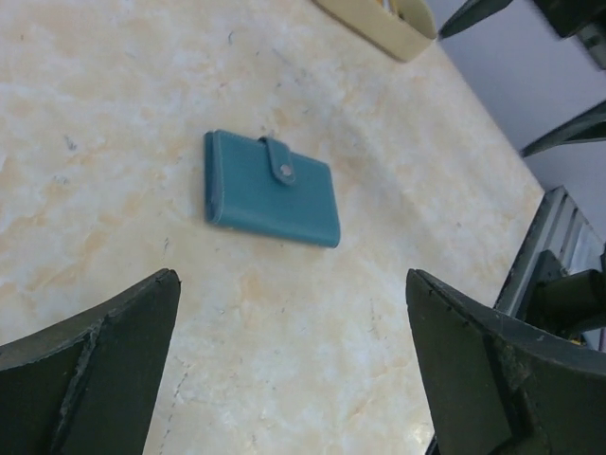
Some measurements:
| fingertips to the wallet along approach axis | 129 mm |
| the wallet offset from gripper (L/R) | 16 mm to the left |
